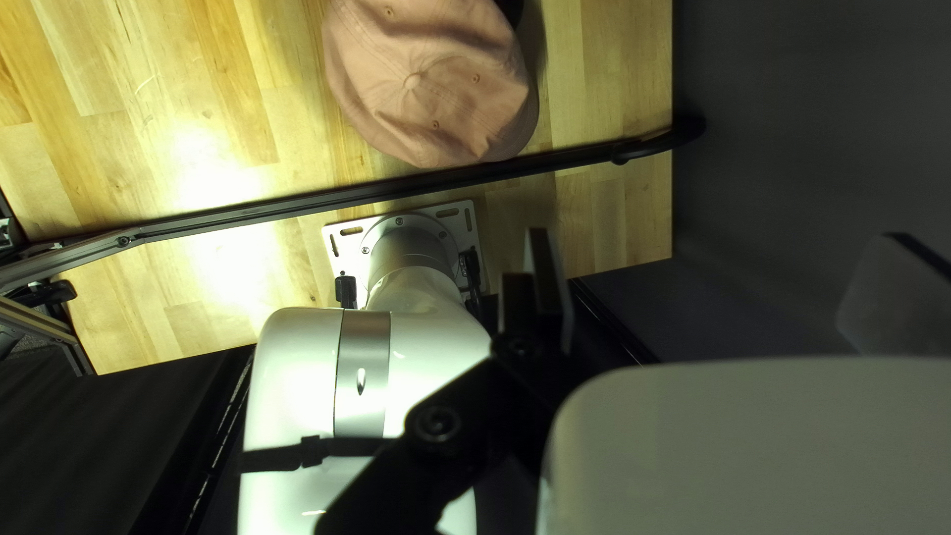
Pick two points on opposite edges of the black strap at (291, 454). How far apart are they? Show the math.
Actual size: about 9.6 cm
Opposite edges: (240, 464), (382, 438)
Size in pixels = sqrt((382 - 240)^2 + (464 - 438)^2) = 144 px
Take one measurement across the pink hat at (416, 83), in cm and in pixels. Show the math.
Actual size: about 19.2 cm
Opposite edges: (328, 83), (533, 83)
Size in pixels = 533 - 328 = 205 px
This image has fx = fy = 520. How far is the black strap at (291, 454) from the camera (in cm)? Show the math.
Distance from the camera = focal length * actual size / size in pixels = 520 * 9.6 / 144 = 34.7 cm
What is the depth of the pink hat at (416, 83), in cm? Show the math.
Distance from the camera = focal length * actual size / size in pixels = 520 * 19.2 / 205 = 48.7 cm
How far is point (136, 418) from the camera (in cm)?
115.3
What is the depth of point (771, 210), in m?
0.541
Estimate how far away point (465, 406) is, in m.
0.096
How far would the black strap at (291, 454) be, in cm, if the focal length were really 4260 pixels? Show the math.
Distance from the camera = focal length * actual size / size in pixels = 4260 * 9.6 / 144 = 284.0 cm
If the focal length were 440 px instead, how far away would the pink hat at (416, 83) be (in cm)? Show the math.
Distance from the camera = focal length * actual size / size in pixels = 440 * 19.2 / 205 = 41.2 cm
